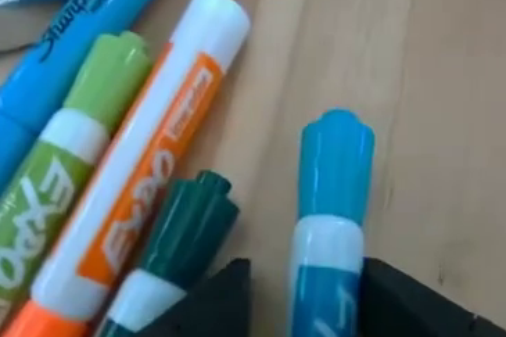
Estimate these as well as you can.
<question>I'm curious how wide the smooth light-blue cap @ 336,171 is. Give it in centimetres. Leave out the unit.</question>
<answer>1.4</answer>
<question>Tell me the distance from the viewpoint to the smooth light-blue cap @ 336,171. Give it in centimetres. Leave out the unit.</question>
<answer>8.6</answer>
